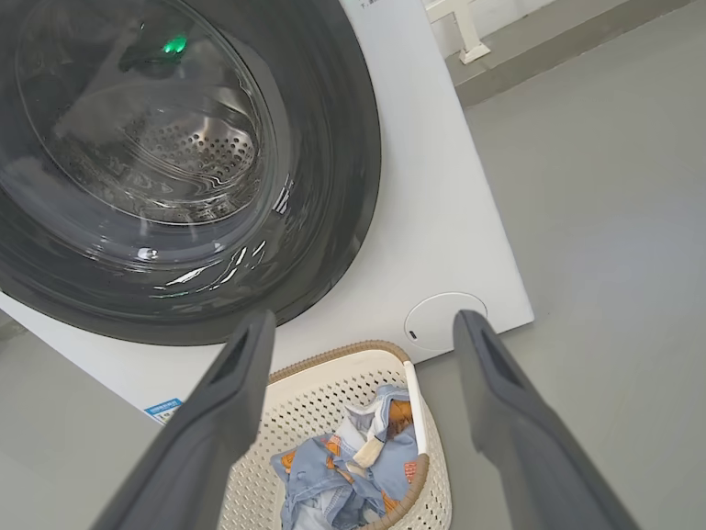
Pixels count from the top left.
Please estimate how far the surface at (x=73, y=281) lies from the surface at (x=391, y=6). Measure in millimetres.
424 mm
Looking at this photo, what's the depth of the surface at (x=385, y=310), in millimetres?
551 mm
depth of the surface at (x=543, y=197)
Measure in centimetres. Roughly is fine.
76 cm
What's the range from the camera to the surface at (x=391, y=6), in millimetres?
351 mm
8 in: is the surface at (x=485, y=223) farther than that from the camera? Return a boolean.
true
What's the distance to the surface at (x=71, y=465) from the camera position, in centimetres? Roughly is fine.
85 cm
